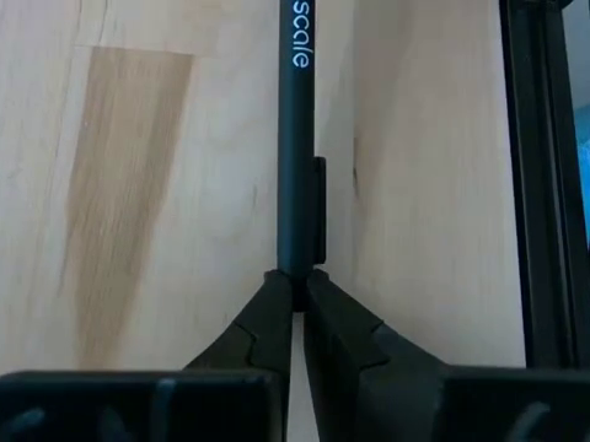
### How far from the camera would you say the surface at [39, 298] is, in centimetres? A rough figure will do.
The surface at [39, 298] sits about 9 cm away.

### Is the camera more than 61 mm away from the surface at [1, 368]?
Yes.

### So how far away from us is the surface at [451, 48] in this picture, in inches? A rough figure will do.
5 in from the camera.

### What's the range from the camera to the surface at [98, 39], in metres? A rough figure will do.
About 0.11 m.

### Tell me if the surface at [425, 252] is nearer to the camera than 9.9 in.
Yes.

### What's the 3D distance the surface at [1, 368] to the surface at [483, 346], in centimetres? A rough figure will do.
Close to 12 cm.

